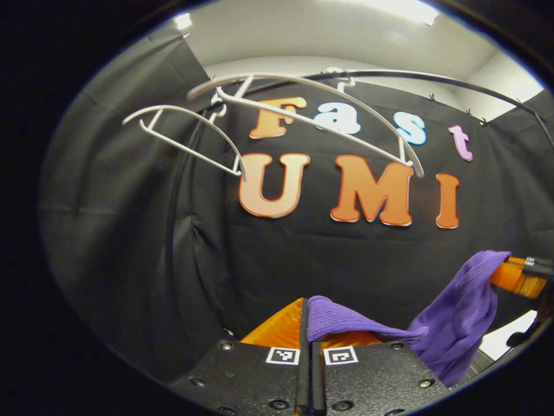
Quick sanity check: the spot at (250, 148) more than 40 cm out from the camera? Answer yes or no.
yes
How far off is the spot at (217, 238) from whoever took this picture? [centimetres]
82.5
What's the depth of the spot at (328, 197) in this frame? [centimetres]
69.6
